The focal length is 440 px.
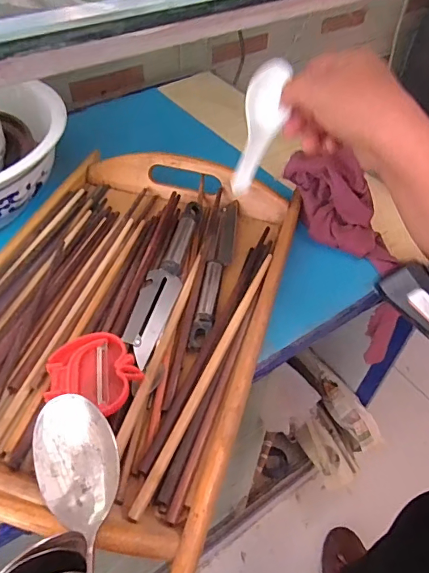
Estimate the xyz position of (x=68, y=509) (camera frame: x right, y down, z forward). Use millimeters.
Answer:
(-78, 118, 234)

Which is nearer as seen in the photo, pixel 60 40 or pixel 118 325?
pixel 60 40

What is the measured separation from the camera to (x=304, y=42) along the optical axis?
2.844ft

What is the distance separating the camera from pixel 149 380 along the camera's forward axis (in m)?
0.30

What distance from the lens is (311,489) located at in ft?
2.92

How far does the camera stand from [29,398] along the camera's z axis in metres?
0.31

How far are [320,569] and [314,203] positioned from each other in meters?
0.70

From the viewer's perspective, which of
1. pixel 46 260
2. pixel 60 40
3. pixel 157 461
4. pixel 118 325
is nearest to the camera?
pixel 60 40

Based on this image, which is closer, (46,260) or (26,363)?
(26,363)

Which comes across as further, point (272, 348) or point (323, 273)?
point (323, 273)

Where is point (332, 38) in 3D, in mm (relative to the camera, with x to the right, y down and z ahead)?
(250, -523, 930)

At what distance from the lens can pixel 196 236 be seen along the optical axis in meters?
0.41

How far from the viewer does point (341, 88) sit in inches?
11.80

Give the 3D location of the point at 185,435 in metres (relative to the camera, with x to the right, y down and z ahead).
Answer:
(-0.019, 0.098, 0.290)

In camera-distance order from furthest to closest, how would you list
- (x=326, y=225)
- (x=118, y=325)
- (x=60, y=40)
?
(x=326, y=225) → (x=118, y=325) → (x=60, y=40)

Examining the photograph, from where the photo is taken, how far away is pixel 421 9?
93.1 centimetres

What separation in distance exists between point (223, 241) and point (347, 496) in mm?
718

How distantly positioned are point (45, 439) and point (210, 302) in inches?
6.50

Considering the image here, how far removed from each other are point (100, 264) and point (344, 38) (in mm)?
840

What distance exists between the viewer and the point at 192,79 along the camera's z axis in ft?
2.32

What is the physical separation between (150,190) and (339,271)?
21.8 cm

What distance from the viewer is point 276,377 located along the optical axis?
0.75 metres

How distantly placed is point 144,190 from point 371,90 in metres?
0.26
